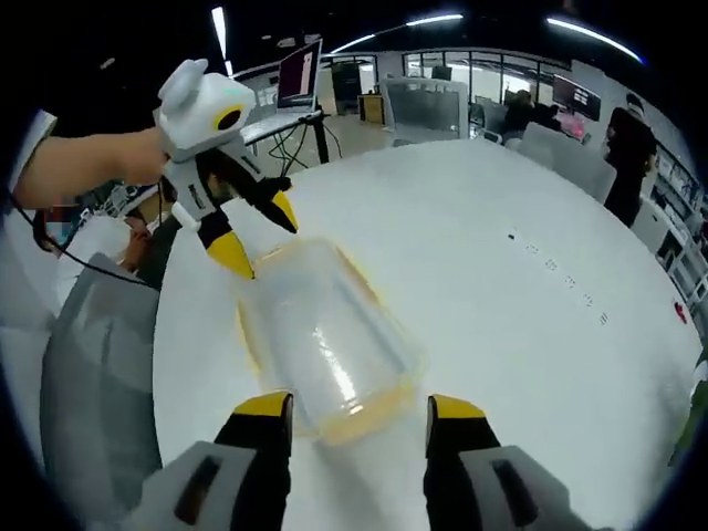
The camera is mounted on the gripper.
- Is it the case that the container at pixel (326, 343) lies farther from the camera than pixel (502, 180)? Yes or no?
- No
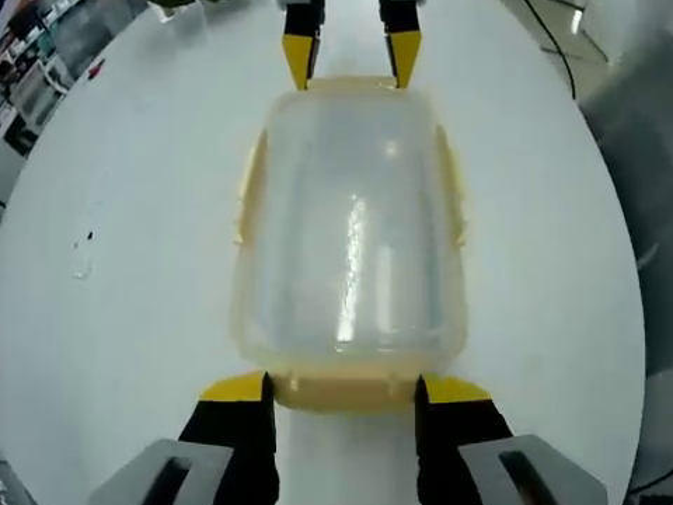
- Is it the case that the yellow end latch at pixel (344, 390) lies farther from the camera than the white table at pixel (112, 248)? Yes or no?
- No
